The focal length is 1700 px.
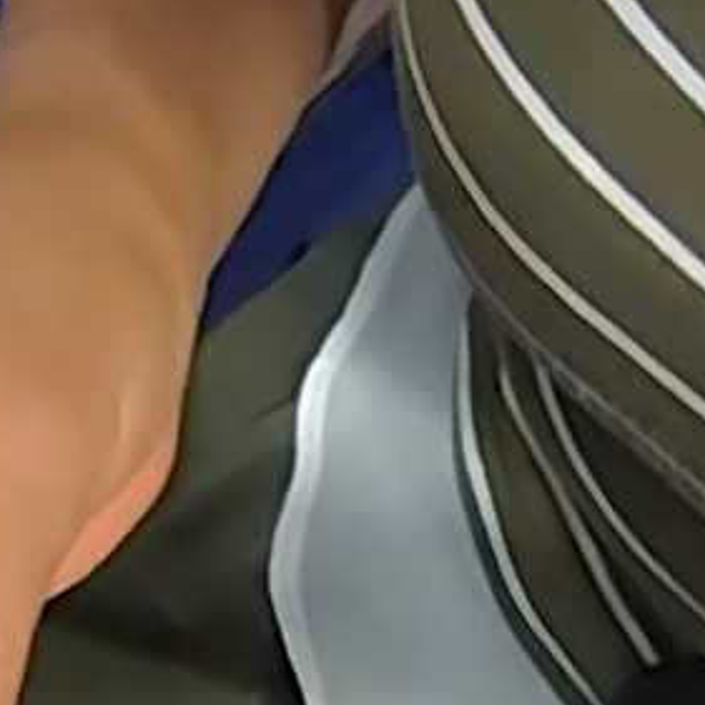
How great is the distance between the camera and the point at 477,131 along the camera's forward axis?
266mm

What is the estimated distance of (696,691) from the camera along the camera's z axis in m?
0.347

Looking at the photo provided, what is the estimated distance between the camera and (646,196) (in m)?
0.236

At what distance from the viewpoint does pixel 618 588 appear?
35.6 cm

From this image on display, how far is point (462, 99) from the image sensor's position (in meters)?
0.268

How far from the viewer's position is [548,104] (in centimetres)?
24.5
